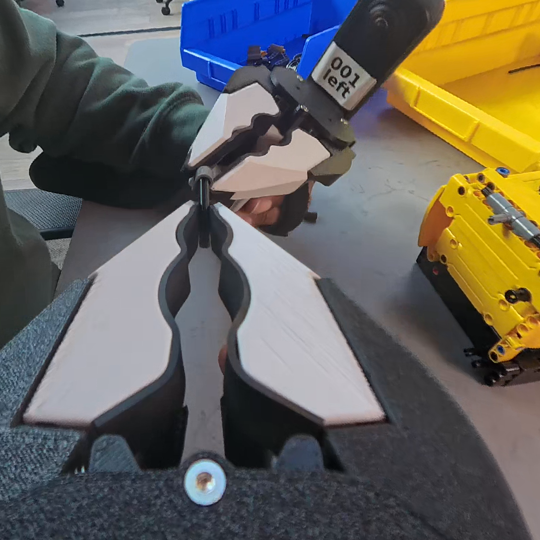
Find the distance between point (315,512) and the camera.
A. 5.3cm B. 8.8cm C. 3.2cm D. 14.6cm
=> A. 5.3cm
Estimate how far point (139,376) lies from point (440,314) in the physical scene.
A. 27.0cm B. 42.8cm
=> A. 27.0cm
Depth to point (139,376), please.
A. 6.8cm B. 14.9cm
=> A. 6.8cm
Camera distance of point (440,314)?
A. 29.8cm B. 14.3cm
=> A. 29.8cm
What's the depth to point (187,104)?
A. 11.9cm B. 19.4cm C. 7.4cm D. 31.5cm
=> D. 31.5cm
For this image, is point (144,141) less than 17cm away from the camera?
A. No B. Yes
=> A. No
